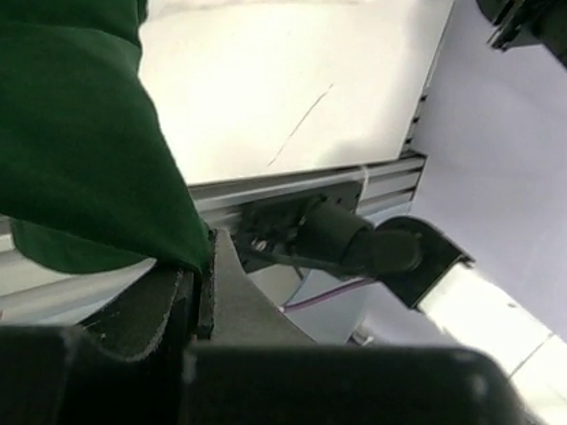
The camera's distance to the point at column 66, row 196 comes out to 159 millimeters.
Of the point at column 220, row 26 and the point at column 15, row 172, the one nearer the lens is the point at column 15, row 172.
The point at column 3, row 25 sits 207 millimeters from the camera.
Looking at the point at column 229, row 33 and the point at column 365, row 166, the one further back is the point at column 365, row 166.
